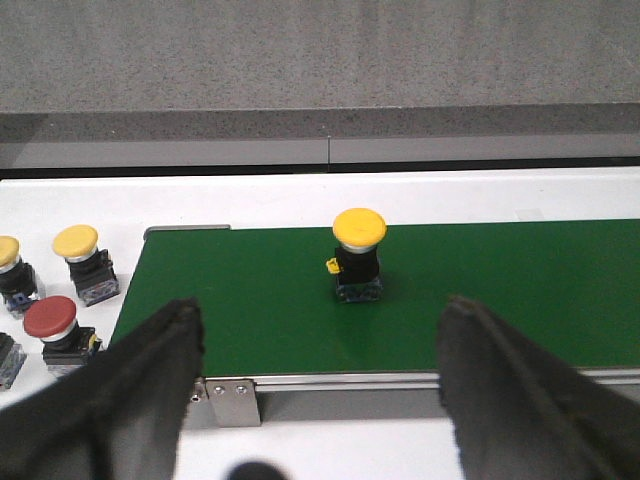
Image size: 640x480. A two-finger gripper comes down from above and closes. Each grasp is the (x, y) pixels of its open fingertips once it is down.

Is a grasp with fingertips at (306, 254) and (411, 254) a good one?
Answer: Yes

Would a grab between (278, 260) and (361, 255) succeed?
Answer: No

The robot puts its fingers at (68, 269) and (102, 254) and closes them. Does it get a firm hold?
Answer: No

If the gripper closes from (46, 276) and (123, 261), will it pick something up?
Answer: Yes

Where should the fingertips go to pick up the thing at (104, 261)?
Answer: [[52, 276], [118, 247]]

